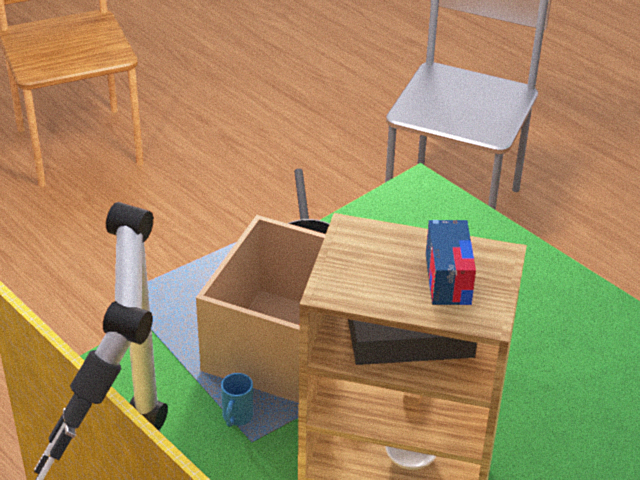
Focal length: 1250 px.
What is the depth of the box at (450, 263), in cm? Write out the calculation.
Real size ≈ 14.6 cm
Opposite edges: (450, 220), (450, 304)
Size in the image = 304 - 220 = 84 px
Depth = focal length * real size / size in the image = 1250 * 14.6 / 84 = 217.3 cm
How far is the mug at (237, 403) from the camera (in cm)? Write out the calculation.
Real size ≈ 10.9 cm
Opposite edges: (237, 373), (237, 425)
Size in the image = 425 - 373 = 52 px
Depth = focal length * real size / size in the image = 1250 * 10.9 / 52 = 262.0 cm
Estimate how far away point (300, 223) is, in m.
3.02
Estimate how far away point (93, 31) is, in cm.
466.3
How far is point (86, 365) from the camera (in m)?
2.05
